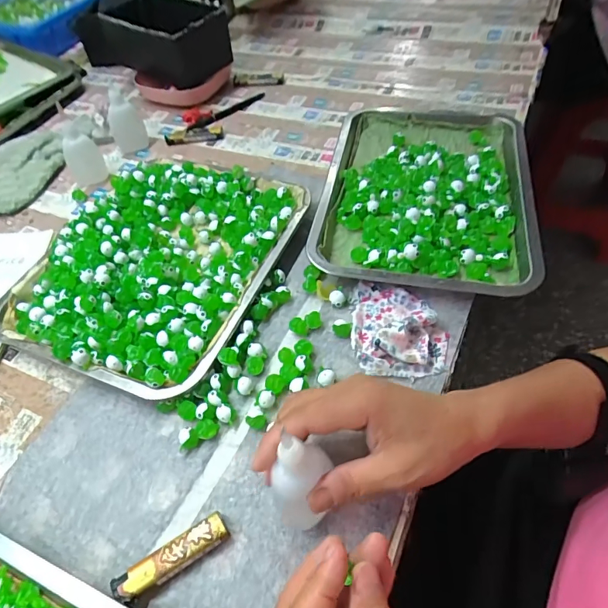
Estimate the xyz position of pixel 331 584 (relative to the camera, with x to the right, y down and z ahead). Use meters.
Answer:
(0.013, 0.133, 0.198)

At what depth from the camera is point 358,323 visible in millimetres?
391

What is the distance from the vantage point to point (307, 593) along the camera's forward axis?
0.196 m

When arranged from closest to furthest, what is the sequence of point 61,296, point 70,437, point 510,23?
1. point 70,437
2. point 61,296
3. point 510,23

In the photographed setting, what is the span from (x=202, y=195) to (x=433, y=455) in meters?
0.382

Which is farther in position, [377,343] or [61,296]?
[61,296]

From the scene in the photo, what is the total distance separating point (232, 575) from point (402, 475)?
132mm

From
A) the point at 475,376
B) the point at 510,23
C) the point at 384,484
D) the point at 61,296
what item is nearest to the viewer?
the point at 384,484

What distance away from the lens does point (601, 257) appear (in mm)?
1233

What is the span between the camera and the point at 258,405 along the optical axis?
0.343 metres

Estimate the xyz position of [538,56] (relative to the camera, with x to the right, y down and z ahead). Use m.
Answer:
(0.314, -0.332, 0.643)

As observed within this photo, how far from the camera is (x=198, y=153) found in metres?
0.586

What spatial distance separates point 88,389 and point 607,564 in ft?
1.345

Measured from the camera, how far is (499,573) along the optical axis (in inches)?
13.41

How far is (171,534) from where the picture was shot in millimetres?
288

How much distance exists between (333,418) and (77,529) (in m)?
0.207

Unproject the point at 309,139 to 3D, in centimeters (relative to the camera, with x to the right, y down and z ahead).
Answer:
(0.4, -20.9, 58.0)

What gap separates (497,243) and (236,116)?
0.384m

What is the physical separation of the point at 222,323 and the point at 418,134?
34.5cm

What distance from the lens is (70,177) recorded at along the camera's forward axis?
0.575 m

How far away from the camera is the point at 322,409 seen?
258mm

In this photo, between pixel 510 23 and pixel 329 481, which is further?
pixel 510 23

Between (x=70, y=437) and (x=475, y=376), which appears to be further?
(x=475, y=376)
